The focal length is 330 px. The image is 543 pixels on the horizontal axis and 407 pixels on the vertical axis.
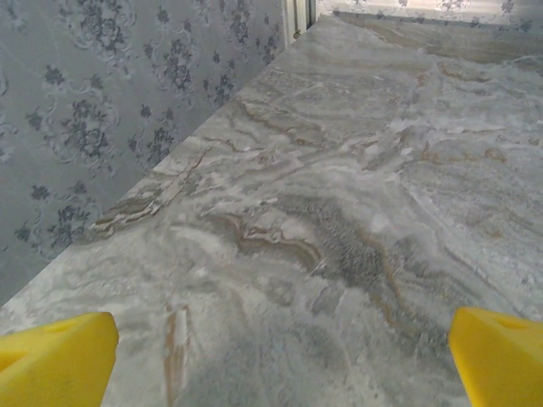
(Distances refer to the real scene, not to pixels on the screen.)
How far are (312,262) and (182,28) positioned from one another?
0.865ft

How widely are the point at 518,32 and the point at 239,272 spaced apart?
40.9 cm

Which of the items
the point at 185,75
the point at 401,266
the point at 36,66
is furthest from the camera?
the point at 185,75

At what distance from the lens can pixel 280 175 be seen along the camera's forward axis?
251 mm

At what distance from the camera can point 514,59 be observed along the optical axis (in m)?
0.324

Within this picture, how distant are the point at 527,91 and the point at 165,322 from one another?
1.119 feet

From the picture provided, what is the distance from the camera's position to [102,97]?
271 millimetres

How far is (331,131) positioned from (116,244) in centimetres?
18.7

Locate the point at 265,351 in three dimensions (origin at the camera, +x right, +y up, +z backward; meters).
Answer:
(-0.005, -0.074, -0.167)

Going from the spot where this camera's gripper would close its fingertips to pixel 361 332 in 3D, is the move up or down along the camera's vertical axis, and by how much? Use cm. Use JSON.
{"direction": "down", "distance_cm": 3.0}

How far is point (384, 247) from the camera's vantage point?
19.9cm

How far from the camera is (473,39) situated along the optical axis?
36.2 cm

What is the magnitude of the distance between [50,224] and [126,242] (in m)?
0.090

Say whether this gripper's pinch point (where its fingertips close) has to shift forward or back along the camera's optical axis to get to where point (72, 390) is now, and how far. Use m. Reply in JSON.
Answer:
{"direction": "back", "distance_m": 0.017}

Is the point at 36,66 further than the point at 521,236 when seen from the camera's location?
Yes

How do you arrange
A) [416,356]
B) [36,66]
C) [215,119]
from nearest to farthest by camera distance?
[416,356], [36,66], [215,119]

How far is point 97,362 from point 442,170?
9.14 inches

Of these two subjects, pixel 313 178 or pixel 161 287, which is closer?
pixel 161 287

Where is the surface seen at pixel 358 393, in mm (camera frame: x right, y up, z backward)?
(38, -86, -150)

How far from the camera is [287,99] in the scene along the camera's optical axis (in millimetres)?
320

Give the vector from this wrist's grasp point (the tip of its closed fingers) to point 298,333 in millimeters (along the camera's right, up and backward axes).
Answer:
(10, -32, -78)

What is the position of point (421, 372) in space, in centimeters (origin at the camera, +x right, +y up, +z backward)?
(6.7, -7.8, -15.2)

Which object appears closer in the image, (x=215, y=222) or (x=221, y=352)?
(x=221, y=352)

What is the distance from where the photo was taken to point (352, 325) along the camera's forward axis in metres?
0.170

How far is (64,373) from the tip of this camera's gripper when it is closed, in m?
0.052

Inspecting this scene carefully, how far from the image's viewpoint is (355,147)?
0.864 feet

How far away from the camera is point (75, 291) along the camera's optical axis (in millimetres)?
202
